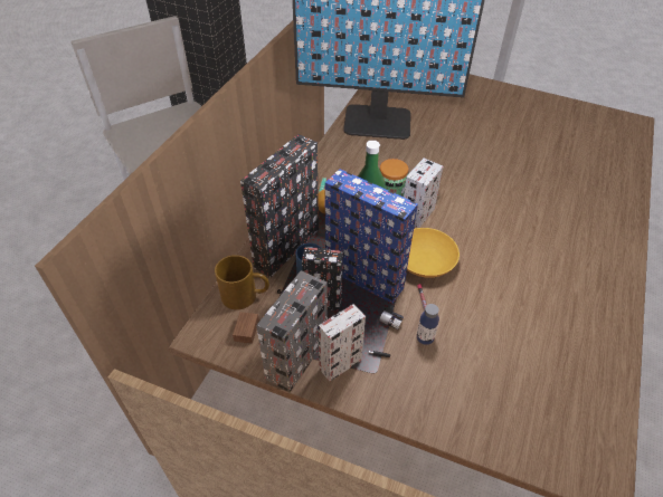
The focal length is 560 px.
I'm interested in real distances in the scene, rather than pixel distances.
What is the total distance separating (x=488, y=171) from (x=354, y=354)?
81.5 centimetres

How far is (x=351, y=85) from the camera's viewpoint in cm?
177.8

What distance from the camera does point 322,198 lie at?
59.96 inches

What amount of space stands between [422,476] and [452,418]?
0.865m

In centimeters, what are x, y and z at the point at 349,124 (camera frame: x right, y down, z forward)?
(6.0, -40.9, 184.7)

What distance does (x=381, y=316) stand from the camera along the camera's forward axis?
130.2 centimetres

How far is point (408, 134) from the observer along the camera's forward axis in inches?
71.42

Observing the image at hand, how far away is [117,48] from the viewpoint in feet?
7.488

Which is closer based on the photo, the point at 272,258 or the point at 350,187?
the point at 350,187

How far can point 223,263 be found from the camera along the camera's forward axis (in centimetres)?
132.3

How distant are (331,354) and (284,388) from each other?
0.470ft

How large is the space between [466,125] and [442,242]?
593 mm

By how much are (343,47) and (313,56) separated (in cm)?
9.9

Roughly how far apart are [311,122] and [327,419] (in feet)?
4.047

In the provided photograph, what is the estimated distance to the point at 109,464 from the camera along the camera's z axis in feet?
6.352

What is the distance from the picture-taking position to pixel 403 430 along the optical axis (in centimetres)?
113.4

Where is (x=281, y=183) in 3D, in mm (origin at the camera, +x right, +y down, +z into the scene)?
(-112, -145, 1256)

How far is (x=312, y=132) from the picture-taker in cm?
245.8

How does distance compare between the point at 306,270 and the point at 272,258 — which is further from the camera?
the point at 272,258

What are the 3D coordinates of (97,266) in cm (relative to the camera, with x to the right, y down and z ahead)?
(-56.5, 4.4, 138.1)
